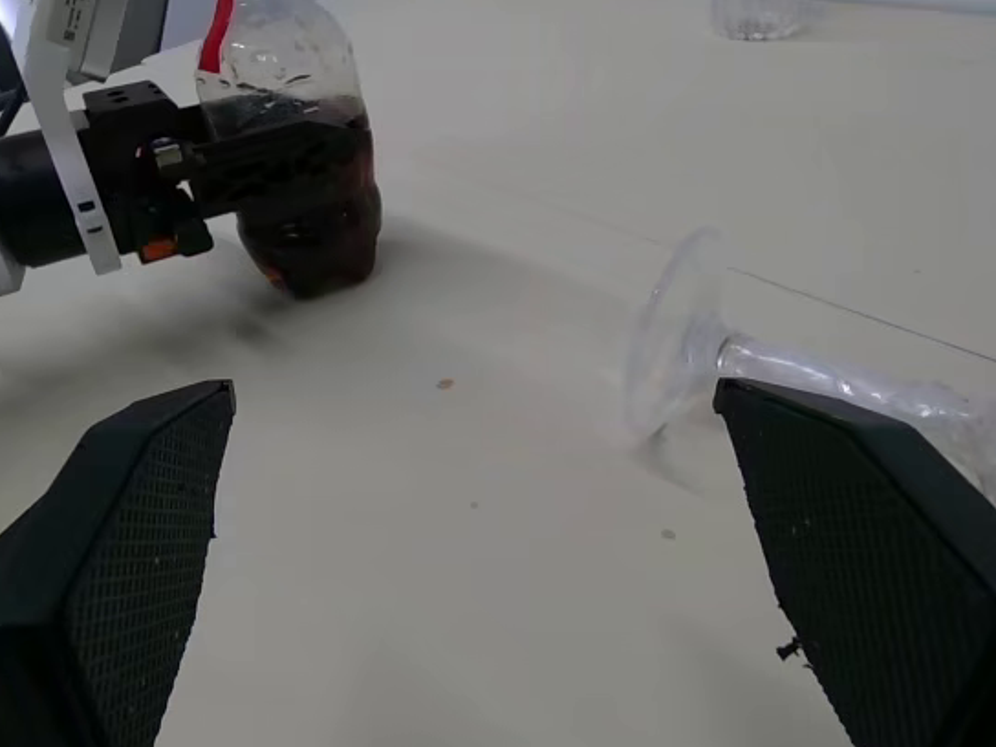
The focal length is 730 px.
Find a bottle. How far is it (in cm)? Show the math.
Pixel: (279, 94)
Edge pixels: (204, 109), (355, 74)
Size in pixels = sqrt((355 - 204)^2 + (109 - 74)^2) = 155 px
Real size: about 6.1 cm
Depth = focal length * real size / size in pixels = 730 * 6.1 / 155 = 28.7 cm
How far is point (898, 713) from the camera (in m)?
0.067
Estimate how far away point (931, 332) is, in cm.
25.6
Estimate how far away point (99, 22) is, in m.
0.235
